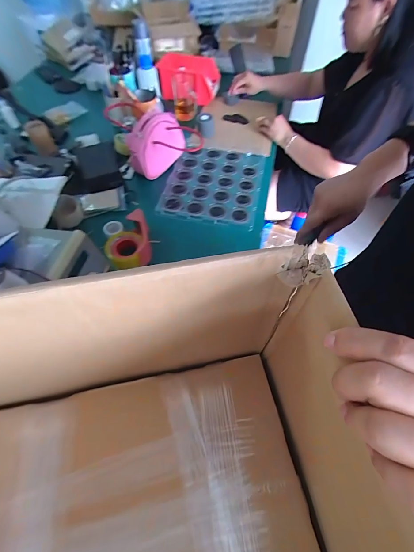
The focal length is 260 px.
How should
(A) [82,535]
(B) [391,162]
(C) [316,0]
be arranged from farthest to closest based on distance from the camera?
(C) [316,0] > (B) [391,162] > (A) [82,535]

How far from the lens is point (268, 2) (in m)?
1.224

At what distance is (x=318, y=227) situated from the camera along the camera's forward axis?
446 mm

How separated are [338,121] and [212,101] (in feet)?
1.602

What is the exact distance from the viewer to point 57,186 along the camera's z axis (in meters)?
0.671

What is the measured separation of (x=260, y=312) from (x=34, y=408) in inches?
12.31

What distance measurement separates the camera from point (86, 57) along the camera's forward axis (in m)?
1.258

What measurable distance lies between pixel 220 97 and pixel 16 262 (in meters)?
1.026

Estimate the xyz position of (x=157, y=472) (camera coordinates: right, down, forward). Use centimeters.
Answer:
(-5.7, 22.8, 28.5)

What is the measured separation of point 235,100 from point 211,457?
4.090 feet

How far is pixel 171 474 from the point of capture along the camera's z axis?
0.282 metres

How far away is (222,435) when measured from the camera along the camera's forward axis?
11.89 inches

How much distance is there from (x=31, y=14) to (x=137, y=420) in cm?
202.7

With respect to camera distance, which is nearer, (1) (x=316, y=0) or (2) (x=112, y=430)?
(2) (x=112, y=430)

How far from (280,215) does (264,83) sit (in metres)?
0.533

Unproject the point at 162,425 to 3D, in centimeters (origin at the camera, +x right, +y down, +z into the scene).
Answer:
(-5.5, 19.1, 31.6)

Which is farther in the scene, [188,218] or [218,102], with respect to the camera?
[218,102]

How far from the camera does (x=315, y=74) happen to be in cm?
107.5

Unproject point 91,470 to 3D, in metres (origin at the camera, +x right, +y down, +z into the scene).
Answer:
(-0.133, 0.225, 0.287)

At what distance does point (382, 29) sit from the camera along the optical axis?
754mm

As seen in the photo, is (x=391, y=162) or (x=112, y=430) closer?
(x=112, y=430)

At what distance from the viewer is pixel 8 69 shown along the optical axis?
1846 millimetres

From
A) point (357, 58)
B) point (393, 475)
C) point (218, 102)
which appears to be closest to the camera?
point (393, 475)
